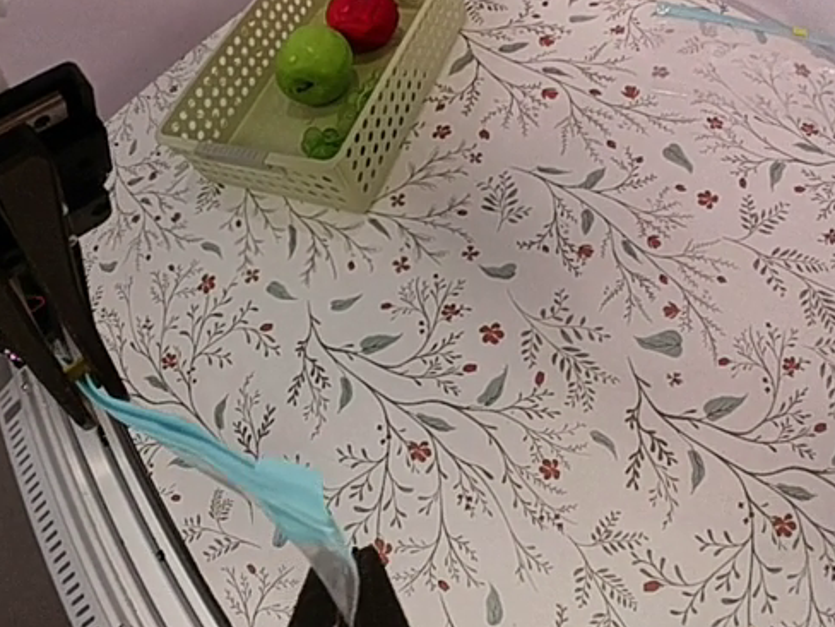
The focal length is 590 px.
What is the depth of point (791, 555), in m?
0.25
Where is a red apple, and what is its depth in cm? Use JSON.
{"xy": [361, 11], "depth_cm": 53.7}
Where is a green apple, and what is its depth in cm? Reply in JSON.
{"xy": [315, 53], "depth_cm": 51.4}
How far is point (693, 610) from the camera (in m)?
0.26
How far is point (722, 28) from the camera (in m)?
0.45
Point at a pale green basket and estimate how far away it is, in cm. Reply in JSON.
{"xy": [231, 122], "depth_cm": 59.2}
